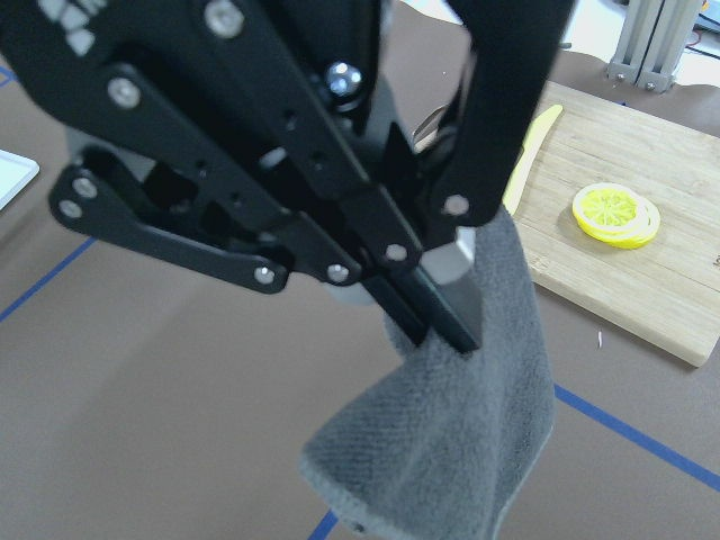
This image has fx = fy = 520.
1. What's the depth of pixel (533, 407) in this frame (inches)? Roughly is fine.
About 7 in from the camera.
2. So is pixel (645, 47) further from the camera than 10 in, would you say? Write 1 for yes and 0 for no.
1
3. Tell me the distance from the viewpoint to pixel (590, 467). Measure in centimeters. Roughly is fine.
38 cm or so.
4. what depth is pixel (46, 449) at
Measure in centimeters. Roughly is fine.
Roughly 45 cm from the viewpoint.
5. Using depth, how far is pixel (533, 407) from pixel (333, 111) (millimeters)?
That's roughly 140 mm.
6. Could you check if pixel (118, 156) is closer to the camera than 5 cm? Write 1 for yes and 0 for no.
0
